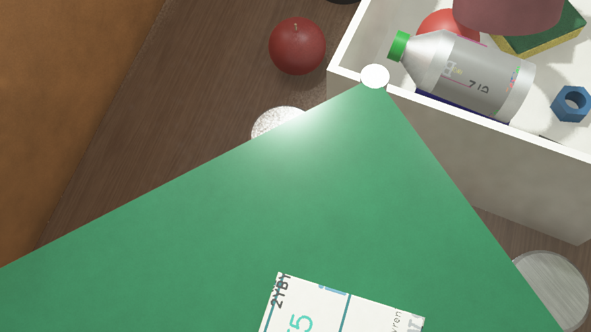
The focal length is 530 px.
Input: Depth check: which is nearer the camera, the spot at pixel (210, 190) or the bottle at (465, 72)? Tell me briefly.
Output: Looks like the spot at pixel (210, 190).
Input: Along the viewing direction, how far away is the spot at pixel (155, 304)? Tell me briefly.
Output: The spot at pixel (155, 304) sits about 27.7 centimetres away.
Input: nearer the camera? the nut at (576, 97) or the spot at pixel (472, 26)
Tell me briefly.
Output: The closer one is the spot at pixel (472, 26).
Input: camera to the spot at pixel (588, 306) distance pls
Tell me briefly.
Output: The camera is 51.8 centimetres from the spot at pixel (588, 306).
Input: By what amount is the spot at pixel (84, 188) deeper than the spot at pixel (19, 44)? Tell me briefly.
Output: It's 12.2 centimetres farther away.
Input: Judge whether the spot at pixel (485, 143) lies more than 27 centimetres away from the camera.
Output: Yes
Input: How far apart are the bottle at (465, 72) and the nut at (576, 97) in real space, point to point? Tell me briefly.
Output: Estimated: 22.9 centimetres.
